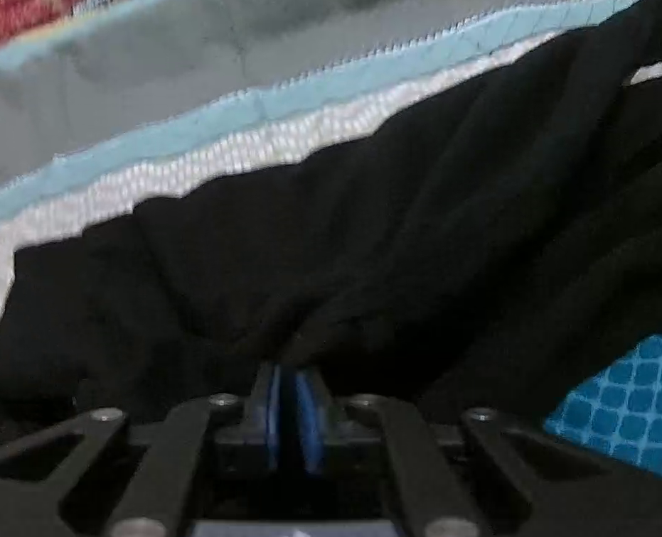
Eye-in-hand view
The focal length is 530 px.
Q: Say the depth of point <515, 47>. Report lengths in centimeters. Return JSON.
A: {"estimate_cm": 44.5}
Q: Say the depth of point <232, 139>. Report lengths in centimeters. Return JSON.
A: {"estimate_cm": 43.4}
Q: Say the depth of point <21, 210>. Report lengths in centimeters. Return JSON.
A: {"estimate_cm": 43.7}
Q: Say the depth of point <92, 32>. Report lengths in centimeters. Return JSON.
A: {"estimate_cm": 59.1}
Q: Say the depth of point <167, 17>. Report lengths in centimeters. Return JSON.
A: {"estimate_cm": 58.4}
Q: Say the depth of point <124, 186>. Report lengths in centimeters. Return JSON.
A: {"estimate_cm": 41.3}
